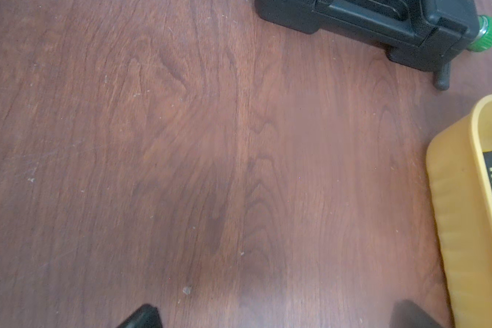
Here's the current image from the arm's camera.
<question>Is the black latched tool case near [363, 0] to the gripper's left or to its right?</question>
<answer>right</answer>
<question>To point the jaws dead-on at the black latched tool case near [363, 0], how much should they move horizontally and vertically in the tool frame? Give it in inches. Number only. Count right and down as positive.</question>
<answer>(3.4, -4.7)</answer>
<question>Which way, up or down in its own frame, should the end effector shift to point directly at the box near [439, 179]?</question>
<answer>down</answer>
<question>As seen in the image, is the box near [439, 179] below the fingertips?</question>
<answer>no</answer>
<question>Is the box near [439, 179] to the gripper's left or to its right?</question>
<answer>right</answer>
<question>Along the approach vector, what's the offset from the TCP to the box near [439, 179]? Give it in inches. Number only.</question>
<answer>5.8</answer>
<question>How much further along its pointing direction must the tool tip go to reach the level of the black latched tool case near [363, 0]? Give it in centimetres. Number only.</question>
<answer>23.8</answer>
